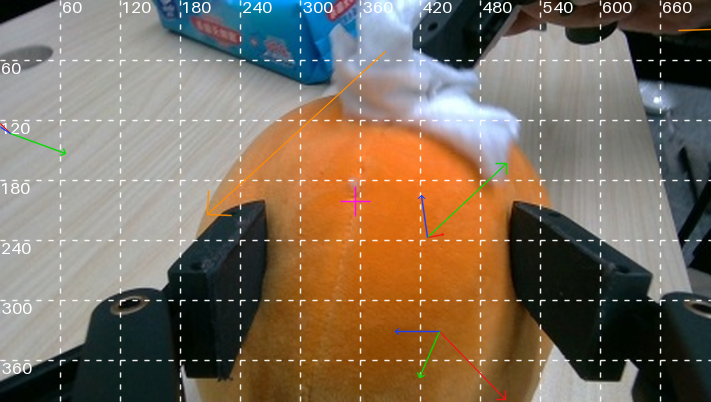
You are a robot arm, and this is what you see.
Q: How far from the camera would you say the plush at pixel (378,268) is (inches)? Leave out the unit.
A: 2.9
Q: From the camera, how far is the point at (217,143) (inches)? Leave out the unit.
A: 9.8
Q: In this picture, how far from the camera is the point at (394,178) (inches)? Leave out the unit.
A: 3.2
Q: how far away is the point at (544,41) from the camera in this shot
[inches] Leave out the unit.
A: 13.4
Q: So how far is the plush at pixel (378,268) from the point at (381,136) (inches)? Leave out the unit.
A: 1.3
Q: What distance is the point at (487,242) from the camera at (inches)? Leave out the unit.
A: 3.3
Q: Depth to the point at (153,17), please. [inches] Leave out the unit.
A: 14.9
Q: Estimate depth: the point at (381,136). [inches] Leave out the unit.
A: 3.4
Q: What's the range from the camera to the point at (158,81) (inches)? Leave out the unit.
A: 11.8
